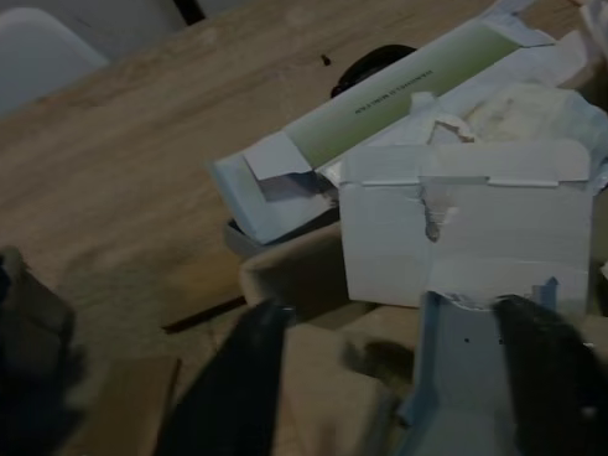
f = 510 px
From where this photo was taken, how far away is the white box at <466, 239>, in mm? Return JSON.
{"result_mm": 153}
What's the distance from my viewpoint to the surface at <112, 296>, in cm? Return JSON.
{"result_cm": 30.0}
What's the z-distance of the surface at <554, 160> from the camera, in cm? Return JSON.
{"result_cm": 14.7}
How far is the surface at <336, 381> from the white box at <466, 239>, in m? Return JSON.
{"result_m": 0.060}
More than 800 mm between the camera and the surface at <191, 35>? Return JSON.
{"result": false}
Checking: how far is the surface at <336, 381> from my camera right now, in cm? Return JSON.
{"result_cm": 15.3}
